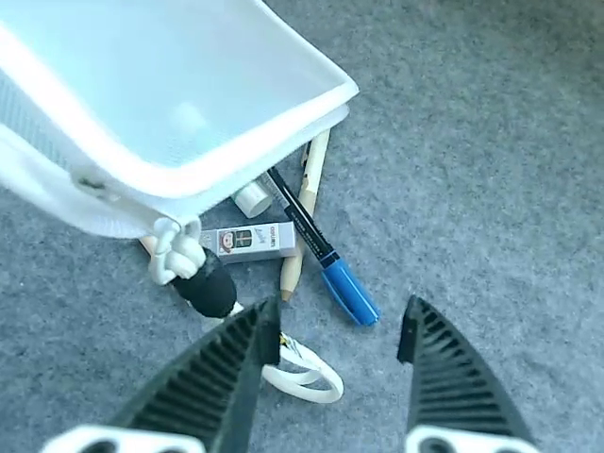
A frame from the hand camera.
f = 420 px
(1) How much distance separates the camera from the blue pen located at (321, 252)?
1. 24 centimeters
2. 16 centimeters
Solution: 1
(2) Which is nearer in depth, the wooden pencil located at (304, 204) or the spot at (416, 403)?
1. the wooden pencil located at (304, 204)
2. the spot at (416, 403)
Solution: 2
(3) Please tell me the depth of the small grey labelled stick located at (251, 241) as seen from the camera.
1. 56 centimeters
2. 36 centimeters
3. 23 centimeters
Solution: 3
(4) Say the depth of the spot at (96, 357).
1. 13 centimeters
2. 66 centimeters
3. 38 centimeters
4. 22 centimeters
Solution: 4
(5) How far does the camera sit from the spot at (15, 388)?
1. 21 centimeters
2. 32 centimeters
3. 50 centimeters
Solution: 1
